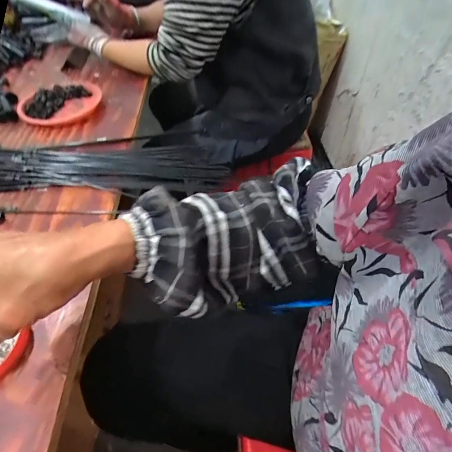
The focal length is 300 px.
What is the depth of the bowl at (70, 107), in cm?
61.4
